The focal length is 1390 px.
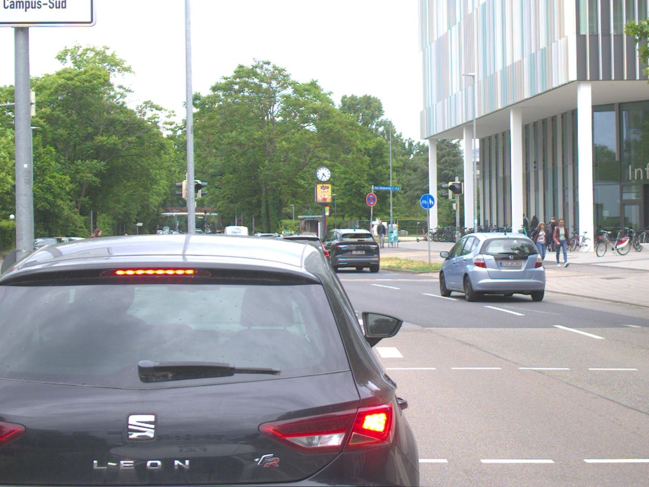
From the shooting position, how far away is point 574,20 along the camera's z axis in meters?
67.6

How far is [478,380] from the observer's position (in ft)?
45.0

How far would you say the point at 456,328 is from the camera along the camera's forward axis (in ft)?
69.8

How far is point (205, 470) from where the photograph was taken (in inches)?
160

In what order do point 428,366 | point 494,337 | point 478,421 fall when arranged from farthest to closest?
point 494,337 → point 428,366 → point 478,421

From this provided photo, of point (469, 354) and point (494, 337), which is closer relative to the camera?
point (469, 354)

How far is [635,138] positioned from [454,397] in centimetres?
6947

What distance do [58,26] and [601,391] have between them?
743 cm

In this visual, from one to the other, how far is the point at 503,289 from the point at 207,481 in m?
25.3

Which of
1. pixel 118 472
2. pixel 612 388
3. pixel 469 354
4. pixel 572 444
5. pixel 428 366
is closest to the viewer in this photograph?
pixel 118 472

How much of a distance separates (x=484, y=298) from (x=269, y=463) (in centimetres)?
2559

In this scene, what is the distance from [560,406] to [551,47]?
62057mm

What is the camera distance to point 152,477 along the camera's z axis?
3.98m

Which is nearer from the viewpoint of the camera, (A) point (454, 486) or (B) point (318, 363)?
(B) point (318, 363)

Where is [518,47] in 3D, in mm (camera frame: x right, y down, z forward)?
(11091, -11120, 79673)

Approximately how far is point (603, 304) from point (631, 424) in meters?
18.3

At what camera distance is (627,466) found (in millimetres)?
8736

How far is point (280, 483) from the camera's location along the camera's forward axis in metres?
4.11

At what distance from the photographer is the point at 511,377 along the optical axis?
14.1 meters

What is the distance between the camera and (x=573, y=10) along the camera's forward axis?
67.6 meters

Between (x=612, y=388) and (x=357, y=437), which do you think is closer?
(x=357, y=437)

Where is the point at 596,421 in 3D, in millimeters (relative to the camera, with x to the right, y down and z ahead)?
(2114, 1374, 10869)

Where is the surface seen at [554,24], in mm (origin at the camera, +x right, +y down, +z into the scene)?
(11779, -11118, 71366)
